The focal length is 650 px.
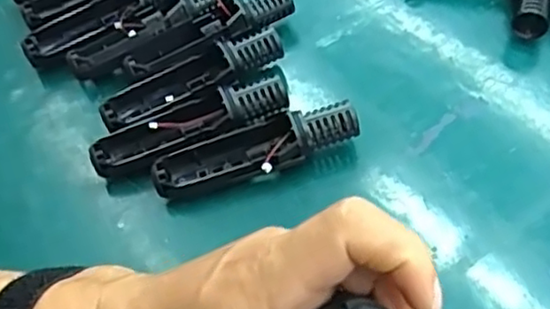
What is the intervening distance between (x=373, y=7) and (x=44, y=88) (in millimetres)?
237

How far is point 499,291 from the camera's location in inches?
13.16

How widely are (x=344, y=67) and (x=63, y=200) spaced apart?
0.654 feet

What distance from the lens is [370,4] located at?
1.521 ft

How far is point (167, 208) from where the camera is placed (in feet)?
1.281

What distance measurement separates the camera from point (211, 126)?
39.0 cm

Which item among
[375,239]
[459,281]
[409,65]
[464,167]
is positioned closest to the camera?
[375,239]

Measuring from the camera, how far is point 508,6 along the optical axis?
45.8cm

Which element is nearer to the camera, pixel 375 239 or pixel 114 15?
pixel 375 239

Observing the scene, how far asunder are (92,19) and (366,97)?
0.203 meters

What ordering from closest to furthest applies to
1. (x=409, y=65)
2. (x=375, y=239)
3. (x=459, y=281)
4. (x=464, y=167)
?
(x=375, y=239)
(x=459, y=281)
(x=464, y=167)
(x=409, y=65)

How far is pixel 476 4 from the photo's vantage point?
46.5cm

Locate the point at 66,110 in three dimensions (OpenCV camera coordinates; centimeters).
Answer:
(-13.9, -3.0, 43.6)

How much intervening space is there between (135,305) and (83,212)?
15.3 cm

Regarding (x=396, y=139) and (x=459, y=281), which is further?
(x=396, y=139)

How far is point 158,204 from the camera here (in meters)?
0.394

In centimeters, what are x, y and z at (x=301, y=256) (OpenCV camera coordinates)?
(0.9, 3.5, 22.2)

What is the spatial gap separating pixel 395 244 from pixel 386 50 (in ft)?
0.803

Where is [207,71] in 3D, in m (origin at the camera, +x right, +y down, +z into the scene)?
(-0.043, -0.054, 0.418)

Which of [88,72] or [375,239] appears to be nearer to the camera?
[375,239]

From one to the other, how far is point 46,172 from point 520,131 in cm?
29.2

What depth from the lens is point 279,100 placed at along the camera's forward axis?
1.316ft

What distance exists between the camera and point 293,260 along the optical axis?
22.4 cm
